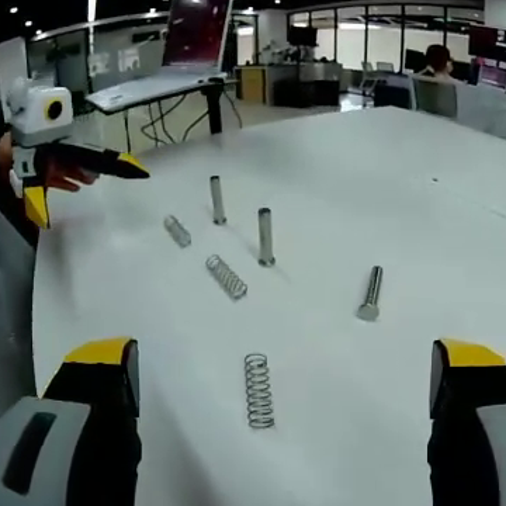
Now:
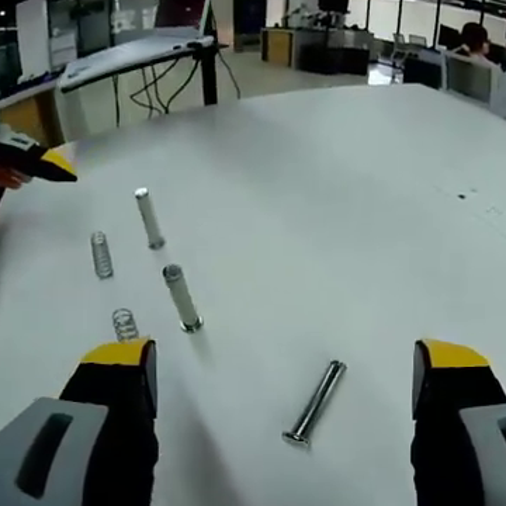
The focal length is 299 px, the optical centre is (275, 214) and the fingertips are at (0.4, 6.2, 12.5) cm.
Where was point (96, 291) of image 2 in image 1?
[179, 257]
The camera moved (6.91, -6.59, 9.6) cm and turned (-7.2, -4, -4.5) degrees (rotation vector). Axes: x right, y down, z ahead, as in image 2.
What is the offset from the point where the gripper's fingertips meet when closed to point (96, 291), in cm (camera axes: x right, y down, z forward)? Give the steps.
Same point in image 1: (179, 257)
Lens distortion: too large to triangulate
Depth ≈ 20.9 cm
Right of the camera ≈ -14.8 cm
Down from the camera ≈ 6.4 cm
Offset = (right, down, depth) - fingertips = (-14.8, 6.4, 20.9) - (0.4, 6.2, 12.5) = (-15.2, 0.2, 8.4) cm
If I closed now, would that point be between the fingertips? no
